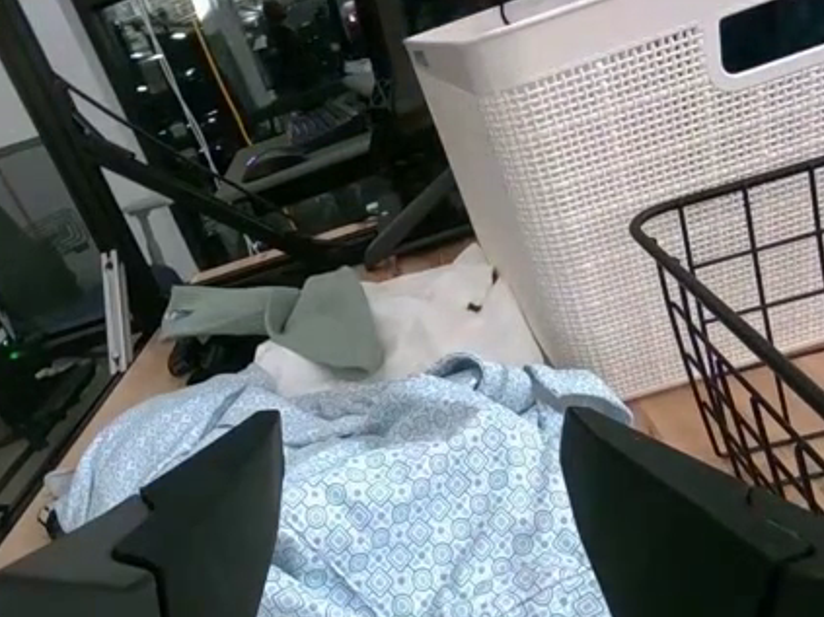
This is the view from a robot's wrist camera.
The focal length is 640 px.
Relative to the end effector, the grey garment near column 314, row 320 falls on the left.
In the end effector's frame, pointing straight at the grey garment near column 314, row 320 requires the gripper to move down.
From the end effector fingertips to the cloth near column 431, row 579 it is 5 inches.
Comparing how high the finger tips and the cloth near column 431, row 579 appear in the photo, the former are higher.
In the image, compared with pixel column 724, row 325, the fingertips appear lower.
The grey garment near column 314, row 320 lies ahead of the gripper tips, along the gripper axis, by 15 inches.
